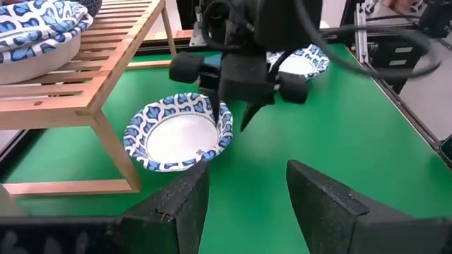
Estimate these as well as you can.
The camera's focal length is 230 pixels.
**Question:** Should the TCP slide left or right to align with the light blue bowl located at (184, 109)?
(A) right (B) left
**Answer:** B

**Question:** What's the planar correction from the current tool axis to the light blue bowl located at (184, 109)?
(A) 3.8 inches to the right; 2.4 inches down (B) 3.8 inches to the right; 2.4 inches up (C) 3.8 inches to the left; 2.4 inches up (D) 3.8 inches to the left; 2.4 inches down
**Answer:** D

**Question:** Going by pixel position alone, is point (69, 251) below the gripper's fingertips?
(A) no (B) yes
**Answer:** B

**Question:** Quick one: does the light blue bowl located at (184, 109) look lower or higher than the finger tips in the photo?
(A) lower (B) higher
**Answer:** B

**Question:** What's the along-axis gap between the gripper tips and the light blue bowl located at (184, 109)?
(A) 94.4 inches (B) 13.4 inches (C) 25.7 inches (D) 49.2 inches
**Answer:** B

